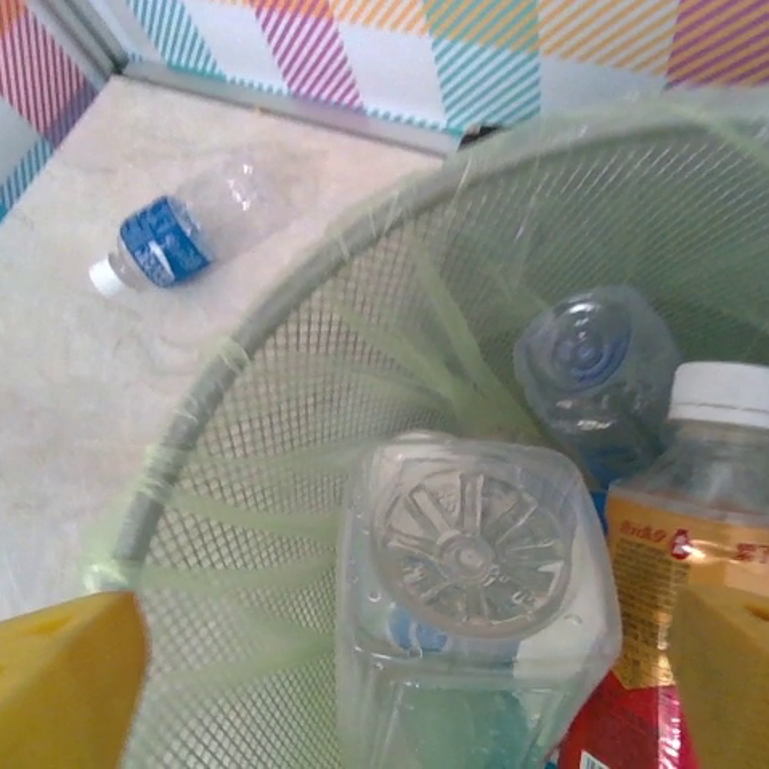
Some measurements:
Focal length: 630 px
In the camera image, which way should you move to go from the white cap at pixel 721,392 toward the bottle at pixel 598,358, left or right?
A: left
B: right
A: left

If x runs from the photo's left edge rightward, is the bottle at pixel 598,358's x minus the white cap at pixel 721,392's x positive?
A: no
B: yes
A: no

